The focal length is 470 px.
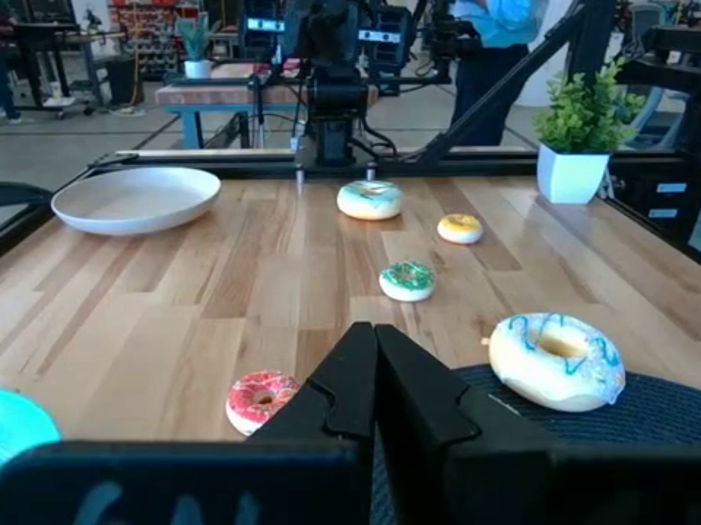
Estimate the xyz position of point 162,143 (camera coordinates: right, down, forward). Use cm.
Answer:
(-163.6, -103.6, 407.3)

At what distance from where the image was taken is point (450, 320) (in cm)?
39.1

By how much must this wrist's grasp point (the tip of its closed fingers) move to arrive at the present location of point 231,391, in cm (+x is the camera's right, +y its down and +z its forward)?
(-8.1, 6.0, 18.0)

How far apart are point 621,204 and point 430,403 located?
2.177 ft

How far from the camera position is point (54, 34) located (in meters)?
4.326

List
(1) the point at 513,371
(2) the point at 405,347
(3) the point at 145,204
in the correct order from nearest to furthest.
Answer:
(2) the point at 405,347 < (1) the point at 513,371 < (3) the point at 145,204

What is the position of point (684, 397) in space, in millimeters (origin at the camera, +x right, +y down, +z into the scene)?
(217, 88, 310)

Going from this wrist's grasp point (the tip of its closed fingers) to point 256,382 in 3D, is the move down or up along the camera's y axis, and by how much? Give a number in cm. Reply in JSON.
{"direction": "down", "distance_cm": 5.6}

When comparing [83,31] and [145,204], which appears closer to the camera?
[145,204]

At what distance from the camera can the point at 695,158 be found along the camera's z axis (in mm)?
764

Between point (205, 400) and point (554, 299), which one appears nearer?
point (205, 400)

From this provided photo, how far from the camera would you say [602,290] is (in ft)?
1.426

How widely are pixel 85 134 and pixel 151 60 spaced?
104.3 centimetres

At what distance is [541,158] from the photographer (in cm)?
65.0

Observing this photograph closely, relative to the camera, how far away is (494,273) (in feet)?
1.524

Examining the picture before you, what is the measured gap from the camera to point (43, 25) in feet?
13.884

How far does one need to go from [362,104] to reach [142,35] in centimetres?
501.3

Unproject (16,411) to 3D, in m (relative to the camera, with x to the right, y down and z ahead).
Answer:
(-0.186, 0.083, 0.255)

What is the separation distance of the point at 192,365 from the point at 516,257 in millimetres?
336

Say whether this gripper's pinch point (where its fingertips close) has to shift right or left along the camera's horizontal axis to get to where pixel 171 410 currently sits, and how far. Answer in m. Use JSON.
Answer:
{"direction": "left", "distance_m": 0.121}

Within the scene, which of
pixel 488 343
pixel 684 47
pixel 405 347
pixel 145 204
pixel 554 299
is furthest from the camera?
pixel 684 47

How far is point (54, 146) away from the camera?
165.71 inches

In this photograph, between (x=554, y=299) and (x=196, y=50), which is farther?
(x=196, y=50)

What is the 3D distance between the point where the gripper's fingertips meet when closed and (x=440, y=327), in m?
0.282

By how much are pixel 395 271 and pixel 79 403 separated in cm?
26.6

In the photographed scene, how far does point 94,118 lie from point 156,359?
18.326ft

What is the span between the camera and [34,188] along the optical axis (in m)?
0.569
